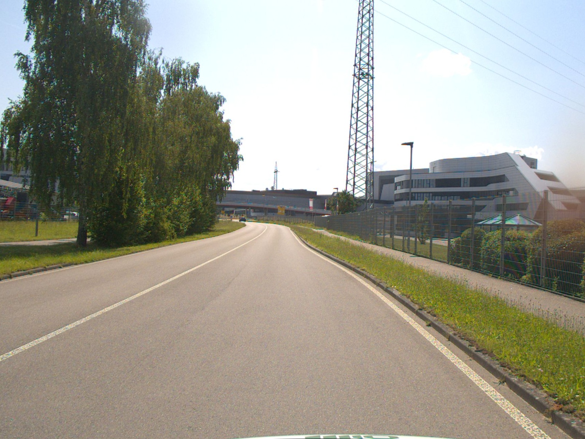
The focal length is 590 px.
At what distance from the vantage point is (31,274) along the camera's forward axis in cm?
1565

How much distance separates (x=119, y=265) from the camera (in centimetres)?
1931

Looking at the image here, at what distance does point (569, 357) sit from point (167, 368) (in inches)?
155

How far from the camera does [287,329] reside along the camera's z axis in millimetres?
8246

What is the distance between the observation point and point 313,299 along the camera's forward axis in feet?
37.6

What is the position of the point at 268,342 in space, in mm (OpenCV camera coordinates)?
(-295, 1452, 7335)

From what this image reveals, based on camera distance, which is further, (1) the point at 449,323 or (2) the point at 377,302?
(2) the point at 377,302

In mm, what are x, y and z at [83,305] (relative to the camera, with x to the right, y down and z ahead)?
(-3669, 1440, 10565)

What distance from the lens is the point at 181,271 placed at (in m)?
17.2

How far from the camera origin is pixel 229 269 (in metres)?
18.0

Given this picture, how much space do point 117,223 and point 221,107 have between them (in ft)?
136

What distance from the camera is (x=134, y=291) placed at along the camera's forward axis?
12.7m

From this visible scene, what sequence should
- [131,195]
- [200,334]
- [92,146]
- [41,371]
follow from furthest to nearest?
[131,195], [92,146], [200,334], [41,371]

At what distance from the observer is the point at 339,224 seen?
205ft

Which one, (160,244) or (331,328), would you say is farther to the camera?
(160,244)

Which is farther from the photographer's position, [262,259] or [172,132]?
[172,132]

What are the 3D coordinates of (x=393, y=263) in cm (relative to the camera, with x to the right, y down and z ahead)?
(288, 121, 1675)

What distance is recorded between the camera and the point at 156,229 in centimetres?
3494

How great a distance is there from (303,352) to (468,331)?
217 cm

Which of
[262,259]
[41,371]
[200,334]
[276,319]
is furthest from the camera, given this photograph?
[262,259]

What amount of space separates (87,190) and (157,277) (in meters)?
12.7

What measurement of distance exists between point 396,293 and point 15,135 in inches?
870

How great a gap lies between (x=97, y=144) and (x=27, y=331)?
63.3 feet
